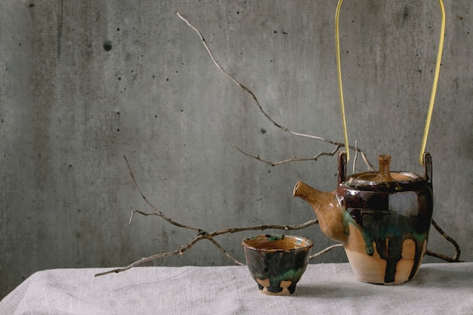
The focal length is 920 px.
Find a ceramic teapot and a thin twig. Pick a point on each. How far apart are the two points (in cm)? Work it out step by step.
Ceramic teapot: pixel (378, 218), depth ≈ 113.9 cm
Thin twig: pixel (264, 112), depth ≈ 139.0 cm
Gap across the image ≈ 19.7 cm
Depth gap = 139.0 − 113.9 = 25.1 cm
Distance = √(gap across the image² + depth gap²) = √(19.7² + 25.1²) = 31.9 cm
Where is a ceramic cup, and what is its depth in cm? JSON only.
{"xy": [276, 261], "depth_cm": 112.1}
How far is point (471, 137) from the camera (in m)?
1.420
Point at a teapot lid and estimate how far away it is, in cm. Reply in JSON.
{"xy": [382, 175], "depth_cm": 118.2}
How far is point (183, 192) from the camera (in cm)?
143.6
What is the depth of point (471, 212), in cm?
144.1
